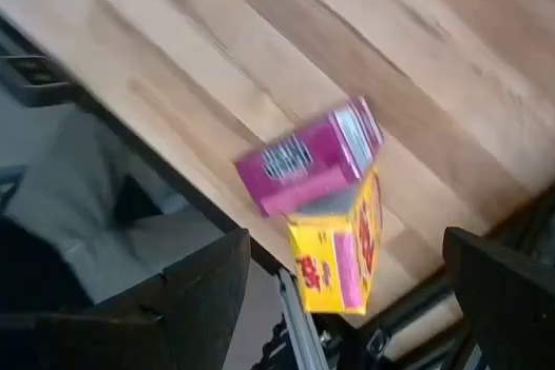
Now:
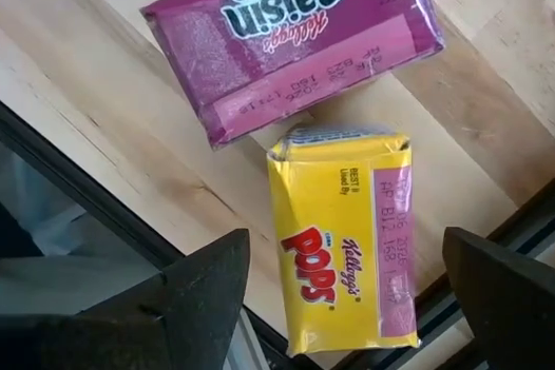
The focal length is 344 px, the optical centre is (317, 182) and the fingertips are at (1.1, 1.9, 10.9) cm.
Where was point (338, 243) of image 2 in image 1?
[319, 263]
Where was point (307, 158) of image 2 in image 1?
[304, 225]
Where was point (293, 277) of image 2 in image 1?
[301, 276]
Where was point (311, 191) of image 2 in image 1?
[306, 239]
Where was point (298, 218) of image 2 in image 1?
[301, 250]
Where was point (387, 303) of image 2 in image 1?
[345, 292]
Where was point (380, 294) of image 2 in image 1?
[341, 288]
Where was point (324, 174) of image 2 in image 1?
[311, 232]
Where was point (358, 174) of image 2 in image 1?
[326, 233]
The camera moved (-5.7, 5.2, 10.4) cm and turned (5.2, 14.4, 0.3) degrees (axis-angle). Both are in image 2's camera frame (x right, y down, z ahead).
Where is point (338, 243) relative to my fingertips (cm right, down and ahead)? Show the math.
Same point in image 1: (319, 263)
Lens distortion: small
Without the rotation = (319, 263) rotated by (-5.2, -14.4, -0.3) degrees = (230, 300)
Parallax in x = 230 − 338 = -108 px
Pixels from centre = 230 − 317 = -87 px
Depth = (focal length × move right − pixels from centre × move ahead) ÷ parallax = (344 × (-5.7) − (-87) × 10.4) ÷ (-108) = (-1960.8 − (-904.8)) ÷ (-108) = -1056 ÷ (-108) = 9.8 cm
Right of the camera = (x − centre x) × depth ÷ focal length = (338 − 317) × 9.8 ÷ 344 = 0.6 cm
Down from the camera = (y − centre y) × depth ÷ focal length = (243 − 182) × 9.8 ÷ 344 = 1.7 cm
From the fingertips = (right, down, depth) − fingertips = (0.6, 1.7, 9.8) − (1.1, 1.9, 10.9) = (-0.5, -0.2, -1.1) cm
Between the fingers? yes
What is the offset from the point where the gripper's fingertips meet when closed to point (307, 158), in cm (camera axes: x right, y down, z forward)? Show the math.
Same point in image 1: (304, 225)
Lens distortion: small
Without the rotation = (304, 225) rotated by (-5.2, -14.4, -0.3) degrees = (214, 260)
Parallax in y = 260 − 158 = 102 px
Pixels from centre = 260 − 182 = 78 px
Depth = (focal length × move down − pixels from centre × move ahead) ÷ parallax = (344 × 5.2 − 78 × 10.4) ÷ 102 = (1788.8 − 811.2) ÷ 102 = 977.6 ÷ 102 = 9.6 cm
Right of the camera = (x − centre x) × depth ÷ focal length = (307 − 317) × 9.6 ÷ 344 = -0.3 cm
Down from the camera = (y − centre y) × depth ÷ focal length = (158 − 182) × 9.6 ÷ 344 = -0.7 cm
From the fingertips = (right, down, depth) − fingertips = (-0.3, -0.7, 9.6) − (1.1, 1.9, 10.9) = (-1.4, -2.6, -1.3) cm
Between the fingers? no
